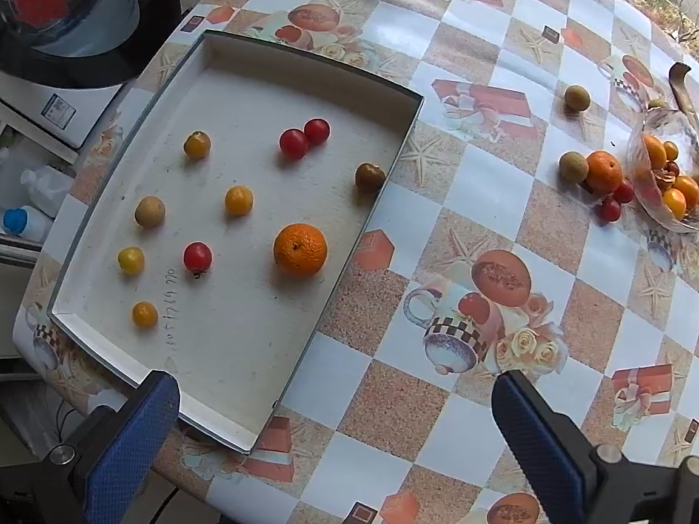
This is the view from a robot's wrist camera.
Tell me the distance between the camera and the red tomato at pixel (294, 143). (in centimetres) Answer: It's roughly 26.8 cm from the lens.
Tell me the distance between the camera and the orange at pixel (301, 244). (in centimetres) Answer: It's roughly 24.6 cm from the lens.
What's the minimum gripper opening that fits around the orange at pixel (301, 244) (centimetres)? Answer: 3.6 cm wide.
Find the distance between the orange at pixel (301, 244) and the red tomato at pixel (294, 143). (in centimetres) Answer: roughly 8.1 cm
